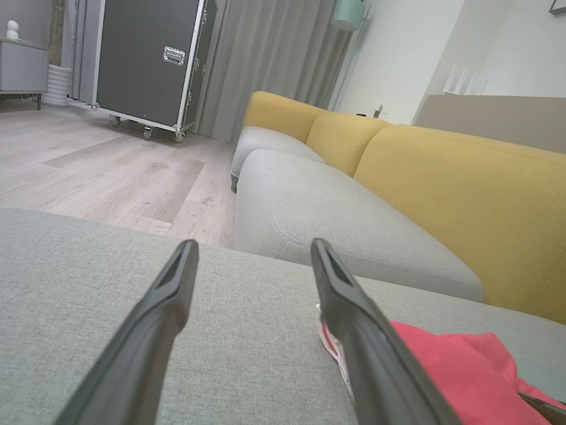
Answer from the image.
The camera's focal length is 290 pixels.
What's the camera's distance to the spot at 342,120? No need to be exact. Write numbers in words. Two hundred nine centimetres.
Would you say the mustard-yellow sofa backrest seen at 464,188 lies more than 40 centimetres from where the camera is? Yes.
